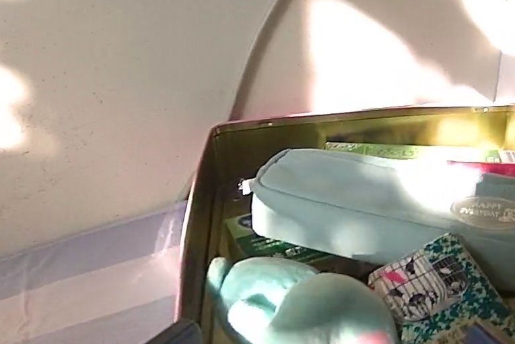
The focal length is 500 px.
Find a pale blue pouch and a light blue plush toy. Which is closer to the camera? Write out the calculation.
Pale blue pouch: pixel (360, 207), depth: about 32.0 cm
Light blue plush toy: pixel (293, 317), depth: about 21.3 cm
Comparison: 21.3 < 32.0
Closer: light blue plush toy
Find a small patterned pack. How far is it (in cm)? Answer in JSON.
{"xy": [435, 289], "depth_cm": 25.9}
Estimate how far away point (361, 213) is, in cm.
31.4
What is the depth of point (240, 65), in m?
0.427
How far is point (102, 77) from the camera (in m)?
0.365
